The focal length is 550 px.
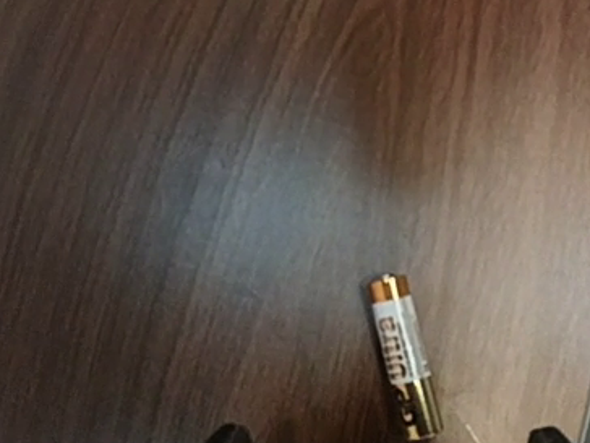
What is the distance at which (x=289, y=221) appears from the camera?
0.149 metres

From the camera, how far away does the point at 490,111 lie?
14.9 centimetres

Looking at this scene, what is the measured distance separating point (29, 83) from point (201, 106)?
62 mm

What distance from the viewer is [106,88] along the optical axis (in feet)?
0.523

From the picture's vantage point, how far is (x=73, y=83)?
0.527 feet

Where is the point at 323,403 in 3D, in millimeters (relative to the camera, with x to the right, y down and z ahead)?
(7, 48, 141)

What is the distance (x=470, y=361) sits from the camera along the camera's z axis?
13.9 cm

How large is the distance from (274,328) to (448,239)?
5.3 centimetres

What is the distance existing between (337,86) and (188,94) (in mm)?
44

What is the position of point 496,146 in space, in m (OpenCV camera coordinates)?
(0.058, -0.021, 0.148)

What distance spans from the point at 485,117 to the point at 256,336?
0.089 meters

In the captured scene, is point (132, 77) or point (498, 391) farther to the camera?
point (132, 77)

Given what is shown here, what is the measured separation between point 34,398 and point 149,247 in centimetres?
5.9

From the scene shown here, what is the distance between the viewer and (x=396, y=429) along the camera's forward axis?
0.138 meters

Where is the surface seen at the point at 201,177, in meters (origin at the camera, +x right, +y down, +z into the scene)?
(-0.026, -0.012, 0.153)

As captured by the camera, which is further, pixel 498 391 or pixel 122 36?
pixel 122 36

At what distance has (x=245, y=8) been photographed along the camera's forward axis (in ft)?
0.525

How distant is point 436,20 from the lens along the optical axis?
0.509 ft

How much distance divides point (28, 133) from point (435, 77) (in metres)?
0.128

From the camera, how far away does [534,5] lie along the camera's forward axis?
6.05 inches
